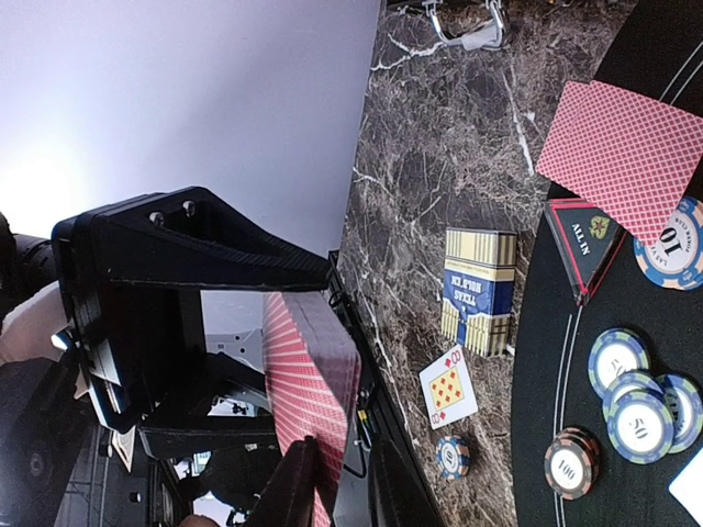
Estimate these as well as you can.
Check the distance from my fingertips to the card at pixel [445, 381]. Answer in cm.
26.5 cm

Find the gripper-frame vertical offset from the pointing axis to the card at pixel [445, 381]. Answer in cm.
15.6 cm down

